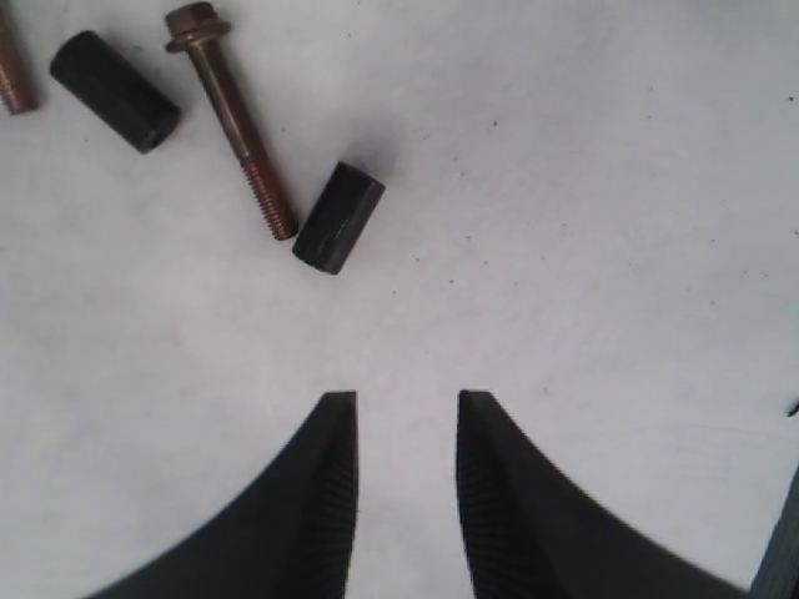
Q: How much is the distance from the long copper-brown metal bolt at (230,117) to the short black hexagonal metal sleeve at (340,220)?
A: 4.6 centimetres
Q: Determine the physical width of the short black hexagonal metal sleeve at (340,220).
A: 1.7 centimetres
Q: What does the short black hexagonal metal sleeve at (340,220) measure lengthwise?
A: 3.5 centimetres
